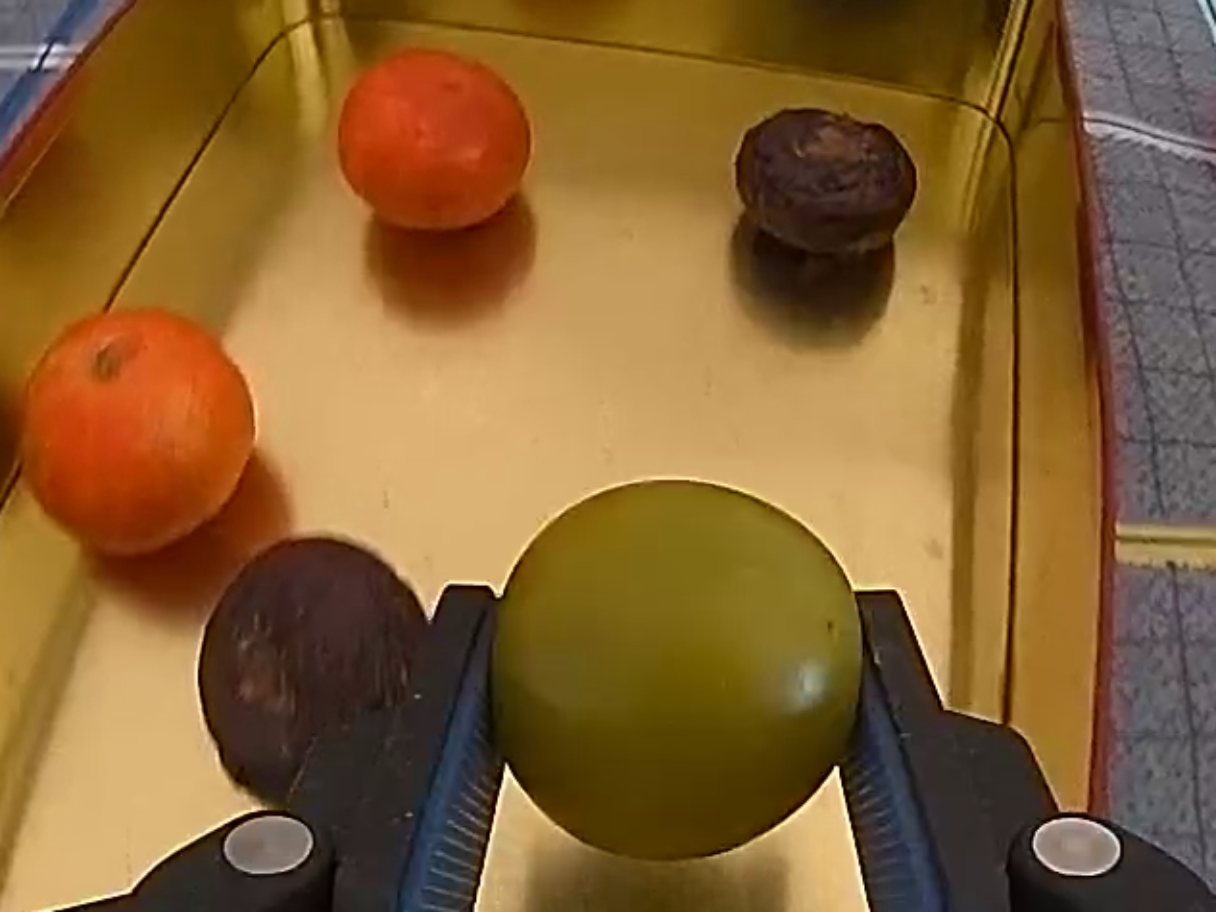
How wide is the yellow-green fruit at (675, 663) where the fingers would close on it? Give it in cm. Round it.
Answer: Approximately 3 centimetres.
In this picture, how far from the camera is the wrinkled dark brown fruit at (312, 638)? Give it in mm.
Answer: 150 millimetres from the camera.
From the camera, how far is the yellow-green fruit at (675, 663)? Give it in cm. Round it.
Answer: Looks like 10 centimetres.
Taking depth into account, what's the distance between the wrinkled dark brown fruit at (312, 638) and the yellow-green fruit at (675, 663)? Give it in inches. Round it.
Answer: ~3 inches
